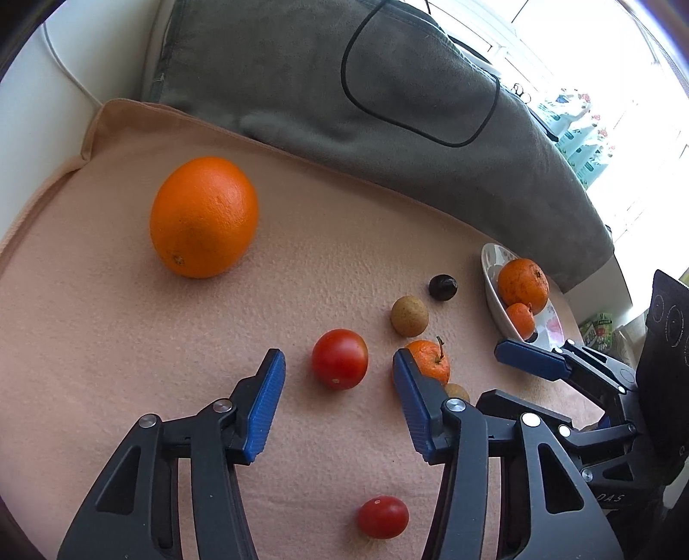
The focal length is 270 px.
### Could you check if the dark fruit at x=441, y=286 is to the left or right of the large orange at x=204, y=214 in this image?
right

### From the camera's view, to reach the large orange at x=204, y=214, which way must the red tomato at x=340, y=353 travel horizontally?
left

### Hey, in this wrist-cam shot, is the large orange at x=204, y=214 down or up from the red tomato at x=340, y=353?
up

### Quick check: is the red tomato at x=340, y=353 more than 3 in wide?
no

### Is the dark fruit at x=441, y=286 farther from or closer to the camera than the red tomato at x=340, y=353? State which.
farther

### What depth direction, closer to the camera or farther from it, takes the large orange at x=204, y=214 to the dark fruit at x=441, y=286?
farther

